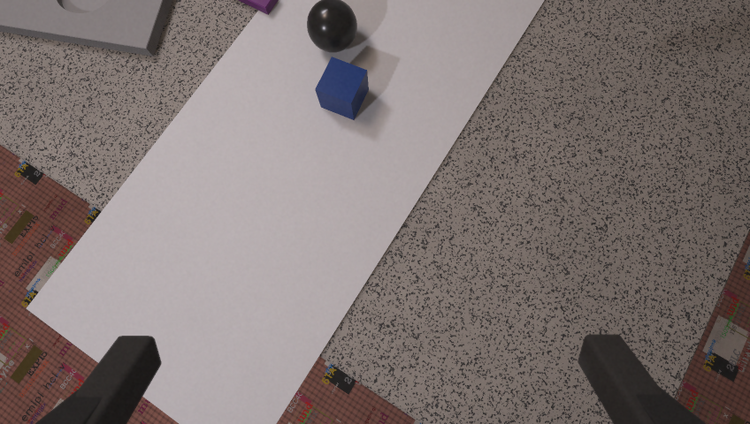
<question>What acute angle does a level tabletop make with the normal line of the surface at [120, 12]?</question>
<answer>About 90°.</answer>
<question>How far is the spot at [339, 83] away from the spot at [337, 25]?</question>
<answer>About 4.5 cm.</answer>
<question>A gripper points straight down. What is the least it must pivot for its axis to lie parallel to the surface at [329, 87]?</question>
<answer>About 90°.</answer>
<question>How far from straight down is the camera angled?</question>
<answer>About 13°.</answer>
